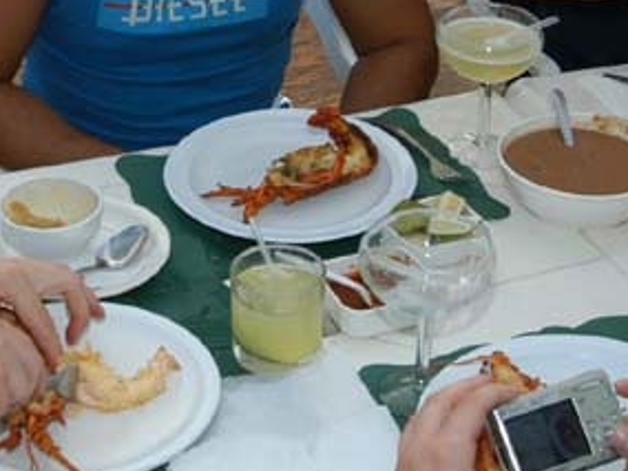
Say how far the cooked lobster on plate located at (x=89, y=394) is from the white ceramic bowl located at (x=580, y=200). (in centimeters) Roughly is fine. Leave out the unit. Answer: 56
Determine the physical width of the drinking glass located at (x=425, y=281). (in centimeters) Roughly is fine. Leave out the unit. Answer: 12
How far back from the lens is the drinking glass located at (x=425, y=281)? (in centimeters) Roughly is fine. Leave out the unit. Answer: 186
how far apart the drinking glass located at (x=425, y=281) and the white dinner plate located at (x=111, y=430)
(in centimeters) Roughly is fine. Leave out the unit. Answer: 31
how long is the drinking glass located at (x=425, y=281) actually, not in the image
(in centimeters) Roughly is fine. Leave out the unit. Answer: 19
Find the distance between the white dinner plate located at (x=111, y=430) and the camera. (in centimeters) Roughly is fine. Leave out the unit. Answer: 183
